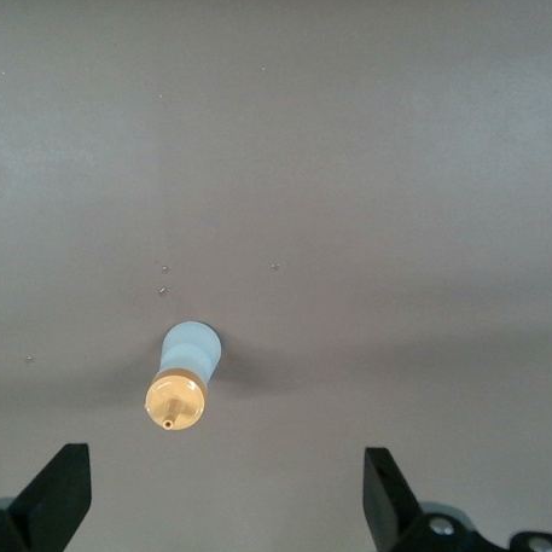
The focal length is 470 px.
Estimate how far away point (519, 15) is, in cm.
51.0
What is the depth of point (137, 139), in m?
0.53
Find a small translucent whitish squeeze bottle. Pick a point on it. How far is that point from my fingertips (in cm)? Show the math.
Where the fingertips would meet: pixel (230, 457), depth ≈ 16.4 cm
Small translucent whitish squeeze bottle: pixel (176, 396), depth ≈ 41.1 cm
Ahead = object depth - fingertip depth = 41.1 - 16.4 = 24.7 cm
Right of the fingertips ≈ -6.3 cm
Down from the fingertips ≈ 3.7 cm
Straight-line distance = sqrt(ahead^2 + right^2 + down^2) = sqrt(24.7^2 + (-6.3)^2 + 3.7^2) = 25.8 cm
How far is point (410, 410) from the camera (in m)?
0.59
